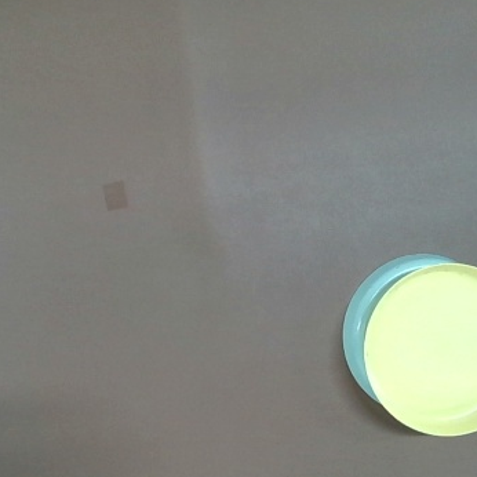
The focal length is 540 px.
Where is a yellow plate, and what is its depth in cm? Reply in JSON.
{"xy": [448, 339], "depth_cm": 56.3}
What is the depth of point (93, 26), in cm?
58.9
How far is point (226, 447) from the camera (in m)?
0.599
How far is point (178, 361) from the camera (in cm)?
59.7
